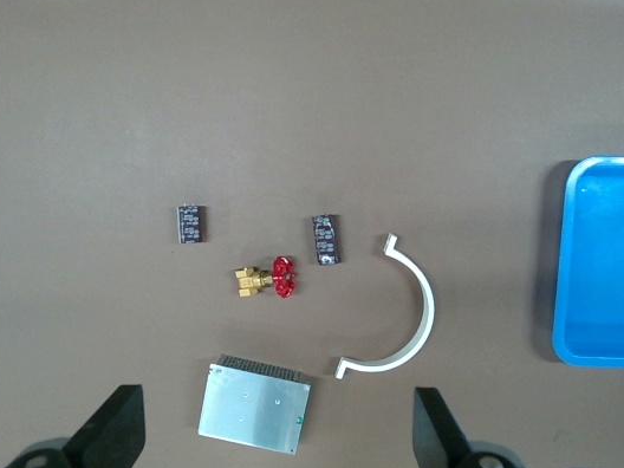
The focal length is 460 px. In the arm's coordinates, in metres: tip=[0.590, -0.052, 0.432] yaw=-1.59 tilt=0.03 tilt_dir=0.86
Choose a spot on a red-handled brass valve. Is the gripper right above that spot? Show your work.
Red-handled brass valve: pixel (252, 278)
Going straight down, the gripper lands at: (307, 263)
Gap right in the image: about -0.070 m
Gap up in the image: about -0.015 m
Image right, in the arm's axes = (cos(yaw), sin(yaw)) = (cos(-1.59), sin(-1.59)) = (-0.019, -1.000)
Image up, in the arm's axes = (-sin(yaw), cos(yaw)) = (1.000, -0.019)
Move = gap right * image right + gap up * image up = -0.070 * (-0.019, -1.000) + (-0.015) * (1.000, -0.019) = (-0.014, 0.070) m
New position = tip + move = (0.590, -0.052) + (-0.014, 0.070) = (0.576, 0.018) m
Length of the move = sqrt((-0.014)^2 + 0.070^2) = 0.071 m
Lined up (within 0.02 m)? 0.071 >= 0.02, so no
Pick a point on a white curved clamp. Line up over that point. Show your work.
White curved clamp: pixel (407, 352)
Going straight down, the gripper lands at: (307, 263)
Gap right in the image: about 0.125 m
Gap up in the image: about -0.115 m
Image right, in the arm's axes = (cos(yaw), sin(yaw)) = (cos(-1.59), sin(-1.59)) = (-0.019, -1.000)
Image up, in the arm's axes = (-sin(yaw), cos(yaw)) = (1.000, -0.019)
Move = gap right * image right + gap up * image up = 0.125 * (-0.019, -1.000) + (-0.115) * (1.000, -0.019) = (-0.117, -0.123) m
New position = tip + move = (0.590, -0.052) + (-0.117, -0.123) = (0.473, -0.175) m
Length of the move = sqrt((-0.117)^2 + (-0.123)^2) = 0.170 m
Already lined up (within 0.02 m)? 0.170 >= 0.02, so no
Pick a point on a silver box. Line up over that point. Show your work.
Silver box: pixel (254, 400)
Going straight down, the gripper lands at: (307, 263)
Gap right in the image: about -0.070 m
Gap up in the image: about -0.169 m
Image right, in the arm's axes = (cos(yaw), sin(yaw)) = (cos(-1.59), sin(-1.59)) = (-0.019, -1.000)
Image up, in the arm's axes = (-sin(yaw), cos(yaw)) = (1.000, -0.019)
Move = gap right * image right + gap up * image up = -0.070 * (-0.019, -1.000) + (-0.169) * (1.000, -0.019) = (-0.168, 0.073) m
New position = tip + move = (0.590, -0.052) + (-0.168, 0.073) = (0.422, 0.021) m
Length of the move = sqrt((-0.168)^2 + 0.073^2) = 0.183 m
Already lined up (within 0.02 m)? 0.183 >= 0.02, so no
